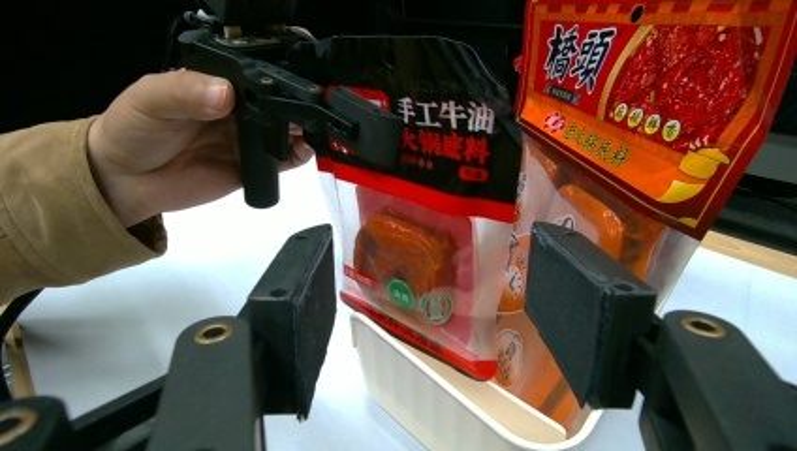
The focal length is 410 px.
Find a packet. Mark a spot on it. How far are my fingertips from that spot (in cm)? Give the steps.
Where the fingertips would meet: at (430, 249), depth: about 11.2 cm
Packet: at (421, 211), depth: about 18.4 cm
Ahead = object depth - fingertip depth = 18.4 - 11.2 = 7.2 cm
Right of the fingertips: about 0.2 cm
Down from the fingertips: about -1.3 cm
Total distance = sqrt(ahead^2 + right^2 + down^2) = sqrt(7.2^2 + 0.2^2 + (-1.3)^2) = 7.3 cm
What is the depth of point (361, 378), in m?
0.296
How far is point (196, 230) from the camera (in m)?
0.477
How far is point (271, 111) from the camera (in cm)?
19.4
